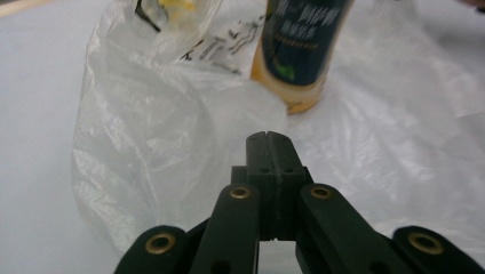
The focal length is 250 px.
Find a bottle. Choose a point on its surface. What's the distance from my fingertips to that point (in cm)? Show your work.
Where the fingertips would meet: at (263, 153), depth ≈ 11.4 cm
Bottle: at (300, 51), depth ≈ 16.1 cm
Forward = object depth − fingertip depth = 16.1 − 11.4 = 4.7 cm
Right of the fingertips ≈ 2.8 cm
Down from the fingertips ≈ -6.3 cm
Distance = √(forward² + right² + down²) = √(4.7² + 2.8² + (-6.3)²) = 8.3 cm
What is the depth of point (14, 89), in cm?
19.9
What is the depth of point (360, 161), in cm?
19.2
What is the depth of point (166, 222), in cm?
11.7
